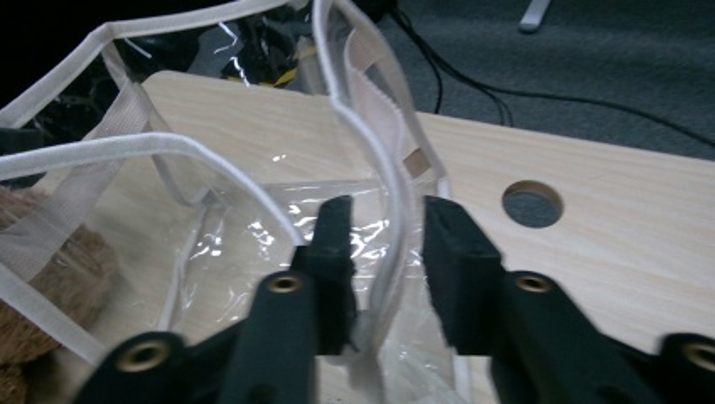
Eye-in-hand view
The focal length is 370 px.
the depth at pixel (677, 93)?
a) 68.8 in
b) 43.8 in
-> b
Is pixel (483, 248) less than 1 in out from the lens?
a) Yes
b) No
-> b
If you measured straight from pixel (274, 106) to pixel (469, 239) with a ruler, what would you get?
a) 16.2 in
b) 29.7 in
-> a
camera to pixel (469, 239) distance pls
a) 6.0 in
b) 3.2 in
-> b
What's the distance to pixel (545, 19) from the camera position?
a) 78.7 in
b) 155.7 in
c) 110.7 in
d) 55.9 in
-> d
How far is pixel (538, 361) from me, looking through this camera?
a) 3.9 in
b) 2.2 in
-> b
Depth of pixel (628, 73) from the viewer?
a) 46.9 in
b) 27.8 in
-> a
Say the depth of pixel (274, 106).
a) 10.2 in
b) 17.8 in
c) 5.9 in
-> b
